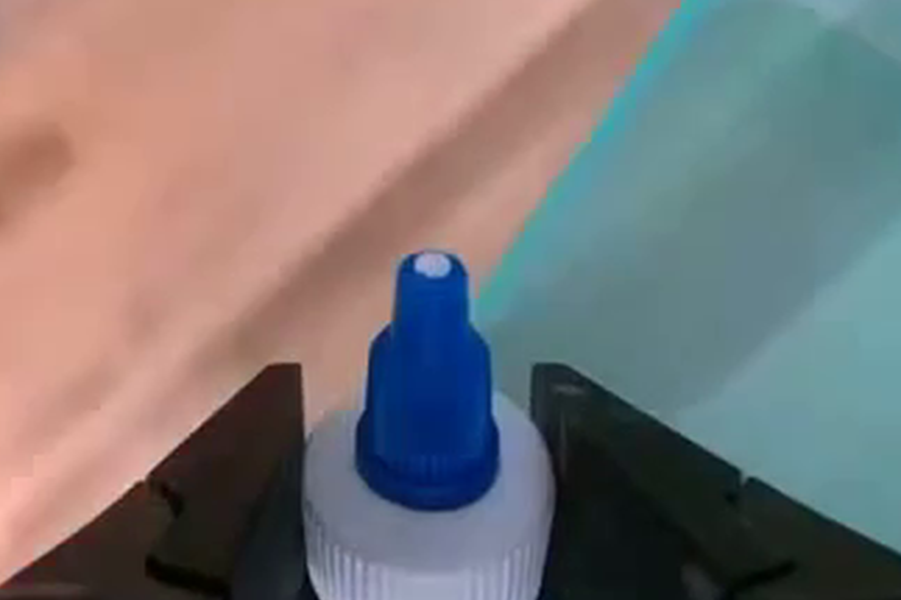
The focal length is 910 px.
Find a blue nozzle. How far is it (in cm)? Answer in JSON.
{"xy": [425, 433], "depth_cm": 8.4}
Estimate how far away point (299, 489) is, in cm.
8.9
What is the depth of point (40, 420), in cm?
22.2
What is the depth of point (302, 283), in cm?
22.0
